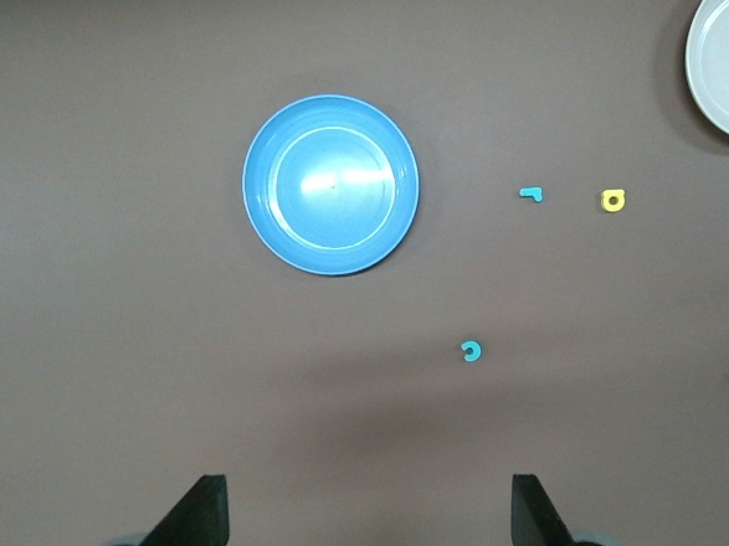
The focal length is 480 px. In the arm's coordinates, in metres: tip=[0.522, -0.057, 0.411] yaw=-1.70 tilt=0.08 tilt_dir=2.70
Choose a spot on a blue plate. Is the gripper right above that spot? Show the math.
Blue plate: pixel (329, 170)
Spot straight below the gripper: (401, 298)
Gap right in the picture ≈ -0.078 m
Gap up in the picture ≈ 0.149 m
Picture right, in the arm's axes = (cos(yaw), sin(yaw)) = (cos(-1.70), sin(-1.70)) = (-0.129, -0.992)
Picture up, in the arm's axes = (-sin(yaw), cos(yaw)) = (0.992, -0.129)
Move = gap right × picture right + gap up × picture up = -0.078 × (-0.129, -0.992) + 0.149 × (0.992, -0.129) = (0.158, 0.058) m
New position = tip + move = (0.522, -0.057) + (0.158, 0.058) = (0.680, 0.001) m
Length of the move = √(0.158² + 0.058²) = 0.168 m
Lined up (within 0.02 m)? 0.168 ≥ 0.02, so no
